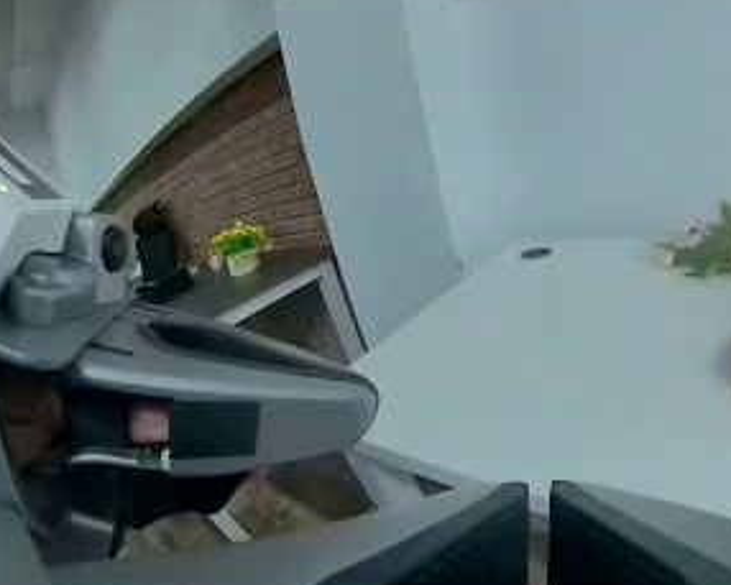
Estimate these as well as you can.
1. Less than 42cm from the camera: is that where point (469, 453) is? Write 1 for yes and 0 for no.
1
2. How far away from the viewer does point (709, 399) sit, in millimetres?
233mm
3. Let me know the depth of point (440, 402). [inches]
15.6in
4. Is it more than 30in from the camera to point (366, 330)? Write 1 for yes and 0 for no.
1
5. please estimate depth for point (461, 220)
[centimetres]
81.8cm
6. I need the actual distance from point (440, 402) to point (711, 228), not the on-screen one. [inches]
19.7in
